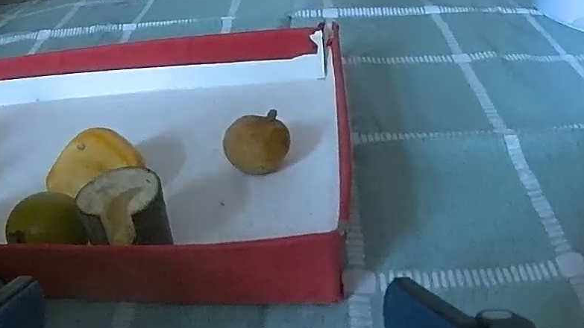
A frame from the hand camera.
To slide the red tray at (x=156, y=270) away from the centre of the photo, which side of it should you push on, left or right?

Right.

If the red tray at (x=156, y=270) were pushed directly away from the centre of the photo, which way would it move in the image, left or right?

Left.

